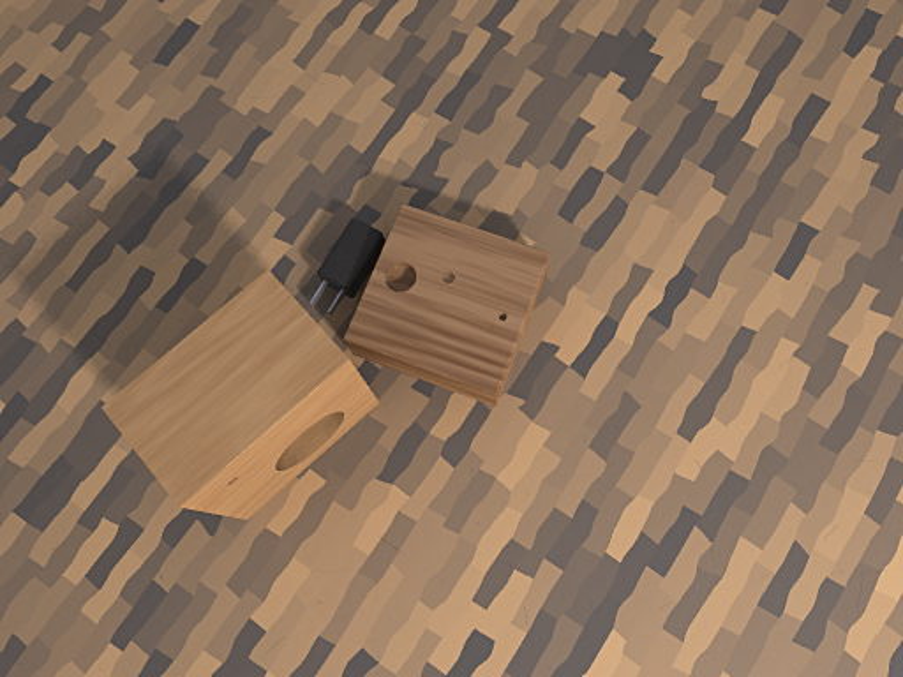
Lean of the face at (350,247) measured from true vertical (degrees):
89
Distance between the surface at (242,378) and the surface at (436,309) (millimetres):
123
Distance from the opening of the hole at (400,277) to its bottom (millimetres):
9
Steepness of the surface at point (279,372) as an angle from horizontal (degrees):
0
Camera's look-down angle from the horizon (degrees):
73
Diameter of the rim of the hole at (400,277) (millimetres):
18
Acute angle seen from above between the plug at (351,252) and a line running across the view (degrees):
61
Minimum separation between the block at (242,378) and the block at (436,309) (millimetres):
7
